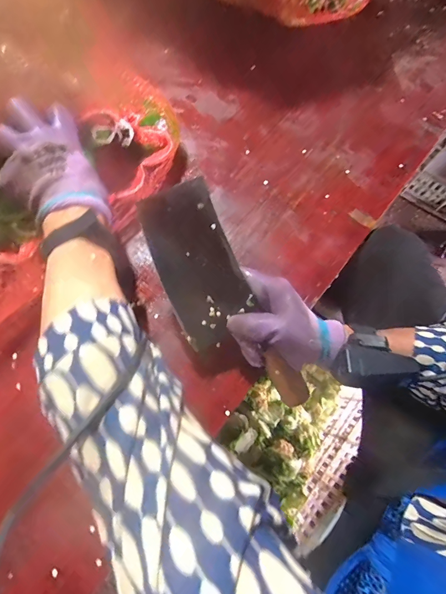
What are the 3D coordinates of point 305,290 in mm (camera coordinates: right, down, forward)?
(96, -8, 392)

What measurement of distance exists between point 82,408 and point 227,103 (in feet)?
1.489

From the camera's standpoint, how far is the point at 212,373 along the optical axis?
360 millimetres

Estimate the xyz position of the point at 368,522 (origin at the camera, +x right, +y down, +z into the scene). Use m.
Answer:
(0.162, 0.252, 0.374)

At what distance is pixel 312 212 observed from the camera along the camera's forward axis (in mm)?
418

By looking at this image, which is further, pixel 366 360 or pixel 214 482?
pixel 366 360

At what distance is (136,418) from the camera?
0.526 ft

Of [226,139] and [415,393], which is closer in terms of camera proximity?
[415,393]

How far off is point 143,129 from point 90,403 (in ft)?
1.083

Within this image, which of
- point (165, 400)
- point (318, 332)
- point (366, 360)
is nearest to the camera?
point (165, 400)

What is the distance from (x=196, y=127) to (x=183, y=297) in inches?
10.71

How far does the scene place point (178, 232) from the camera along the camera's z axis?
1.035ft

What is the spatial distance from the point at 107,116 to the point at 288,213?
0.756ft

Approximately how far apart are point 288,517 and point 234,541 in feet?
1.687

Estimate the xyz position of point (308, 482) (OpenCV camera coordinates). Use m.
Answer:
(0.148, 0.323, 0.584)

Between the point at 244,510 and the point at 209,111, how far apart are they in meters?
0.483

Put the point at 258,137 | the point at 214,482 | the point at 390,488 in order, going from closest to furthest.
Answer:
the point at 214,482 < the point at 390,488 < the point at 258,137

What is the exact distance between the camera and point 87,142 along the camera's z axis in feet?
1.252

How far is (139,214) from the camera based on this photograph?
313 mm

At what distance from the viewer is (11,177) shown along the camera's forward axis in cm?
30.5

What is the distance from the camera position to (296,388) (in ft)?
1.120

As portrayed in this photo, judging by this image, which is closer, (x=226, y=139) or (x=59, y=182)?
(x=59, y=182)

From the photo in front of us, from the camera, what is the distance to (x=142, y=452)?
0.149 m
